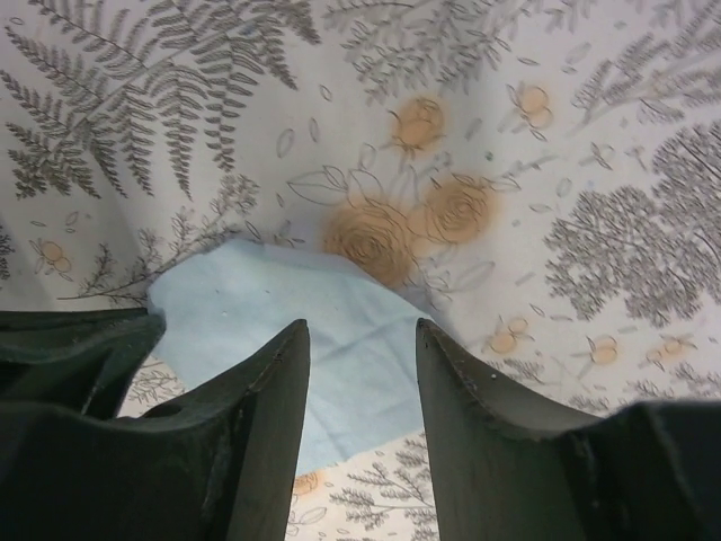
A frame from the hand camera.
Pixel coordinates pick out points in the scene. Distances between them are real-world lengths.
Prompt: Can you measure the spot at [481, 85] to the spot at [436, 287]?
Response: 0.086 meters

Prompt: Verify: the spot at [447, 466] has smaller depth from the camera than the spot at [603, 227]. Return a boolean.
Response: true

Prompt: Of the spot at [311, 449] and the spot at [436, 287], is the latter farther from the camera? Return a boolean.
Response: false

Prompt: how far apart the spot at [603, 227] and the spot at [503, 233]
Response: 0.042 meters

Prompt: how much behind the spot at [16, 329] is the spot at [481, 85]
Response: 0.025 meters

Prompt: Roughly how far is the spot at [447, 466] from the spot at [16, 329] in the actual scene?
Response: 0.146 meters

